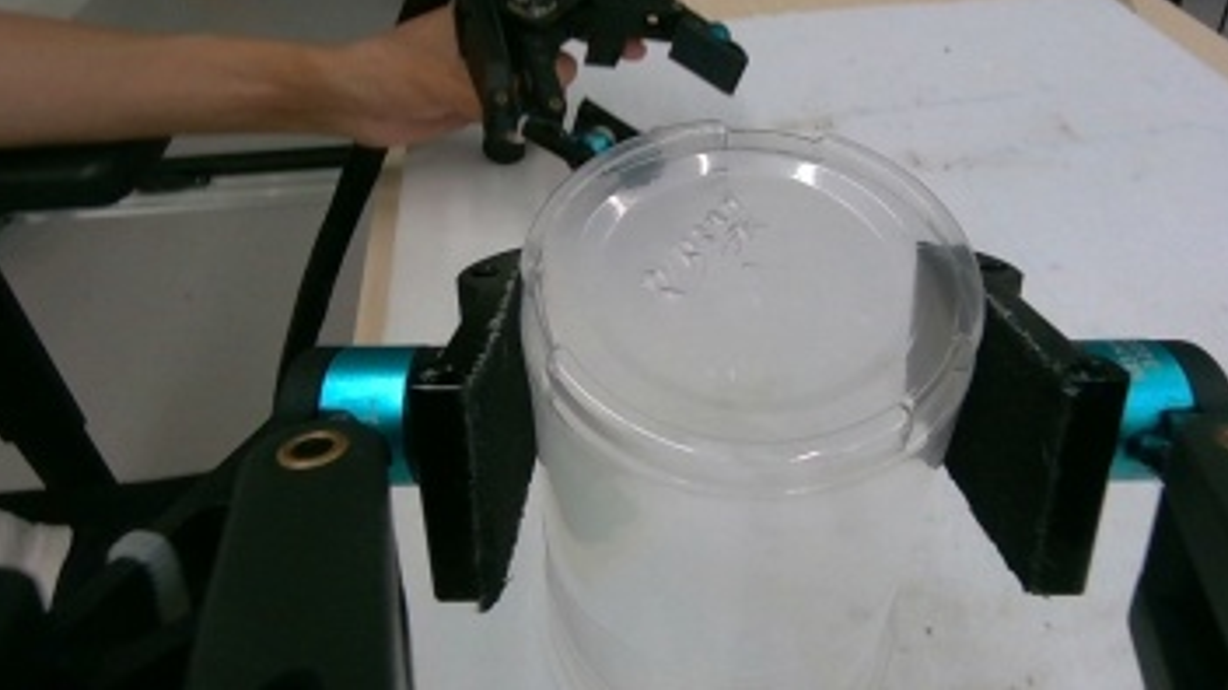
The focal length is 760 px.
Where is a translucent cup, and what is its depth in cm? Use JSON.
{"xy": [750, 306], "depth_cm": 8.6}
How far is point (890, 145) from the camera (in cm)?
43.0
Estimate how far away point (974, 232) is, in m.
0.374
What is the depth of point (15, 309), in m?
0.475
